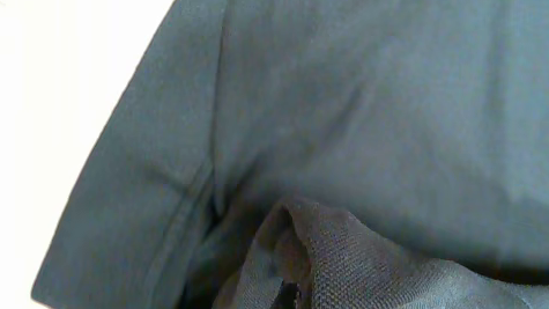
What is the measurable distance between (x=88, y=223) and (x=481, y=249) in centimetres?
23.3

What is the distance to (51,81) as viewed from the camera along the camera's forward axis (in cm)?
20.7

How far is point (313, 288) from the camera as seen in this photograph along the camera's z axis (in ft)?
0.290

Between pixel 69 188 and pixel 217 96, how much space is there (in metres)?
0.094

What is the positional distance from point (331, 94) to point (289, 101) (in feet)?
0.076

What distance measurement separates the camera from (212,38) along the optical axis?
0.675 ft

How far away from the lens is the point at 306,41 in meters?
0.201

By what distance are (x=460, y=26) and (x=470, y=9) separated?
0.44 inches

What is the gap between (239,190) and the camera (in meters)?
0.206

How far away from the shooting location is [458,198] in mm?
218

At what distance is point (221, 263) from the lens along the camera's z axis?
0.208 m

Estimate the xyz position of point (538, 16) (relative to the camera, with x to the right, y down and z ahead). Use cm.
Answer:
(15.8, -8.3, 21.2)

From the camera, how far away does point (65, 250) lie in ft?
0.704

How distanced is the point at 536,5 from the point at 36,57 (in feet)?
0.919

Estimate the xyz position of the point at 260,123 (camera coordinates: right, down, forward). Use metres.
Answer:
(-0.007, -0.017, 0.204)

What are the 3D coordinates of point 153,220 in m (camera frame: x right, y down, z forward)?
(-0.065, 0.036, 0.209)

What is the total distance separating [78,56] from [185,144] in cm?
7.0

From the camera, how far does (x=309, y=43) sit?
7.94 inches
